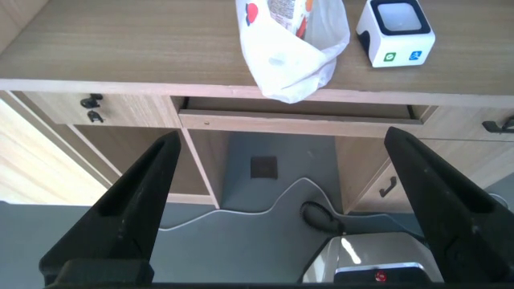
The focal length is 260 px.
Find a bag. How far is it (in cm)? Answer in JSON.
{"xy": [291, 63], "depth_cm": 35.4}
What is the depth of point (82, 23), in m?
0.526
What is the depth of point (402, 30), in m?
0.415
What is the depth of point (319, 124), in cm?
51.6
